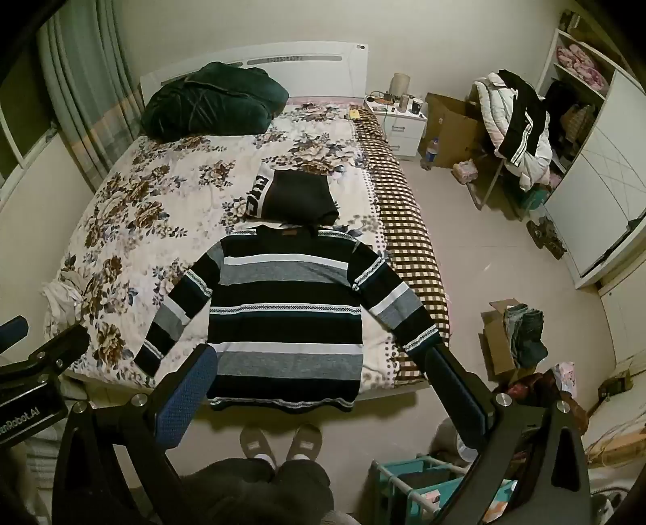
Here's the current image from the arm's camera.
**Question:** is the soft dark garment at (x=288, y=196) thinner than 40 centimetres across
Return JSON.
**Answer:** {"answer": true}

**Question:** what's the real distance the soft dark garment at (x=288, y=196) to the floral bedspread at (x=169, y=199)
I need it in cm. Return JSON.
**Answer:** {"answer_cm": 57.8}

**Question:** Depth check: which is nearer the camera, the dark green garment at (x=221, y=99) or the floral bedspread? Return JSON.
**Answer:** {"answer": "floral bedspread"}

